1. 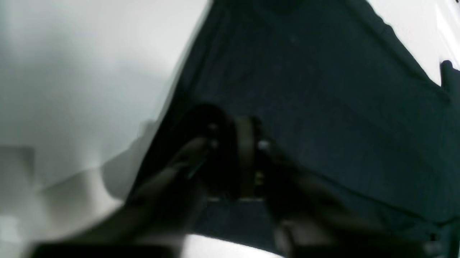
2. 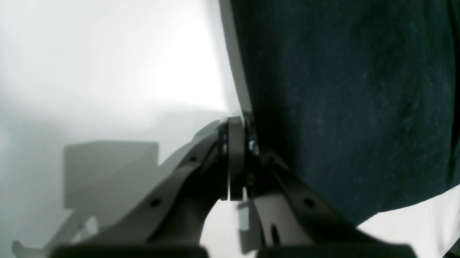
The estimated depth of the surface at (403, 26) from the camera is 14.1 centimetres.
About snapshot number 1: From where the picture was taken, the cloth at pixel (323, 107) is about 22.3 centimetres away.
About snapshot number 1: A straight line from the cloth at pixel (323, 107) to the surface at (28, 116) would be 25.0 centimetres long.
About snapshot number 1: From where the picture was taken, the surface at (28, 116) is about 11.4 centimetres away.
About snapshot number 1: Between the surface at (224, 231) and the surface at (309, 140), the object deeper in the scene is the surface at (309, 140).
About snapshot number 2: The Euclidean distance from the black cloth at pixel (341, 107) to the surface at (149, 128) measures 12.7 centimetres.
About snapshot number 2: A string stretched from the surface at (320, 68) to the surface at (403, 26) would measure 7.9 centimetres.
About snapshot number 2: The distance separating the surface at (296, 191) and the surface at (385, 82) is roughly 13.3 centimetres.
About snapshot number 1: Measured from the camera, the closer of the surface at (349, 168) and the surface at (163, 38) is the surface at (163, 38).
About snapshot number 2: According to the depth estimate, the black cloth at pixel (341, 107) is 13.6 centimetres from the camera.
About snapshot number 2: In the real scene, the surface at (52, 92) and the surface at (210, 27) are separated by 9.0 centimetres, point to point.
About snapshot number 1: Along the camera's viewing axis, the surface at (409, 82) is 30.0 centimetres out.
